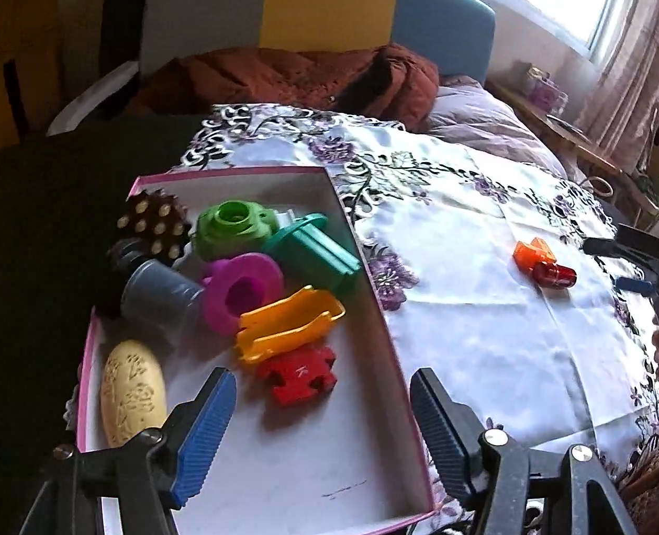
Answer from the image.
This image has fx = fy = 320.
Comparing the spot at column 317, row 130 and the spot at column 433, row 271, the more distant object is the spot at column 317, row 130.
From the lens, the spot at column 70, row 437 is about 13.5 cm away.
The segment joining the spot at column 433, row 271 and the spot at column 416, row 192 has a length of 12.4 cm.
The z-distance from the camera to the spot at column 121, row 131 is 37.7 cm.
